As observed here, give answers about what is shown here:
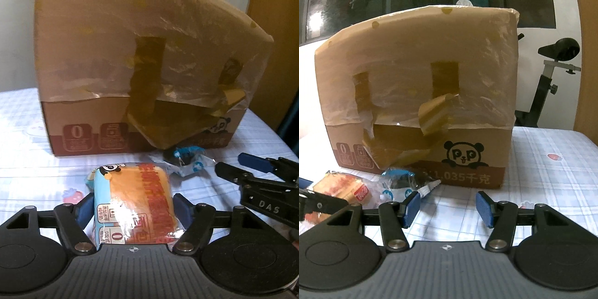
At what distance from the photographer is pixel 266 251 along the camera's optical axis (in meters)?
0.046

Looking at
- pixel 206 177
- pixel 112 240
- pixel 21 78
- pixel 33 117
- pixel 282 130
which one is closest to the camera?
pixel 112 240

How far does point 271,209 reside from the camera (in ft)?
0.360

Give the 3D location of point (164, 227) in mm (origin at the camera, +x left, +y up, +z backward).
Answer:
(-11, -53, -106)

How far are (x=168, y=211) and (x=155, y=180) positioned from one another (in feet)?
0.089

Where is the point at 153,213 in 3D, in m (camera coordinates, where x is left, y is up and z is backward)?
(-0.003, -0.044, -0.110)

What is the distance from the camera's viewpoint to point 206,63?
0.151 metres

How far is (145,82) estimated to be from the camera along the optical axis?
16.6cm

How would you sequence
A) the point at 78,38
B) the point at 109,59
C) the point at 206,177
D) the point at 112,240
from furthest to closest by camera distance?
the point at 206,177
the point at 109,59
the point at 78,38
the point at 112,240

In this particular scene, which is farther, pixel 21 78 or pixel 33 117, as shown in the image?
pixel 21 78

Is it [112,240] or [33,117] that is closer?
[112,240]

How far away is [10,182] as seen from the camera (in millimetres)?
169

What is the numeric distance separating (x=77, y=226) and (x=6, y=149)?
244mm

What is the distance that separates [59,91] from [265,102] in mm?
708

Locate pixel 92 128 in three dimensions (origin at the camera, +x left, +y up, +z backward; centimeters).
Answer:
(6.9, 2.6, -19.8)

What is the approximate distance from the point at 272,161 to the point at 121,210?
0.186m

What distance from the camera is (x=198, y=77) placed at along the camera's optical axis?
163 mm

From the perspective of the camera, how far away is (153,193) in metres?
0.121

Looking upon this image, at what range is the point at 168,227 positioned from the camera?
106 millimetres

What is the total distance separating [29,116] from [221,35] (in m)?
0.353

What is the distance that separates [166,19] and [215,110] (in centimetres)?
12.9

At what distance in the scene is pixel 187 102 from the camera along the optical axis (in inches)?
7.47

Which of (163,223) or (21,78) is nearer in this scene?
(163,223)
